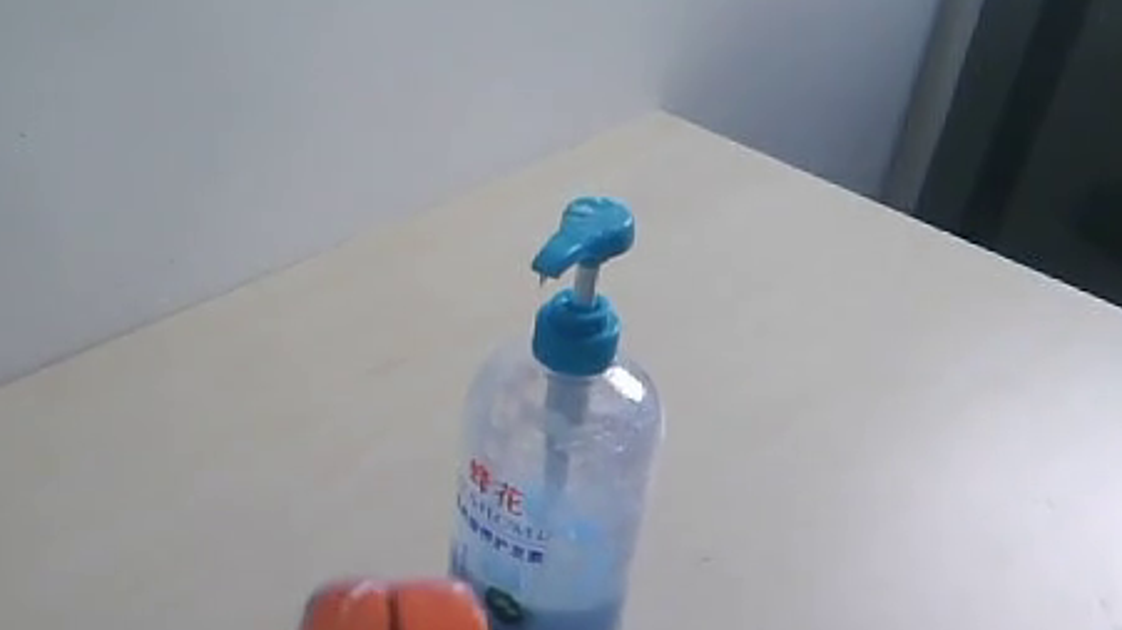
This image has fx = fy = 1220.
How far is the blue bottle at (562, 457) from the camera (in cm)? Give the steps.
True size ≈ 7.8 cm
Edge pixels: (464, 436), (649, 476)
Size in pixels = √((649 − 464)² + (476 − 436)²) = 189 px
Depth = focal length × true size ÷ size in pixels = 1220 × 7.8 ÷ 189 = 50.3 cm
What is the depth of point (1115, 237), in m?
2.295
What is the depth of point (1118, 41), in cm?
202.8
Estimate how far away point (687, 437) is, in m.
0.762
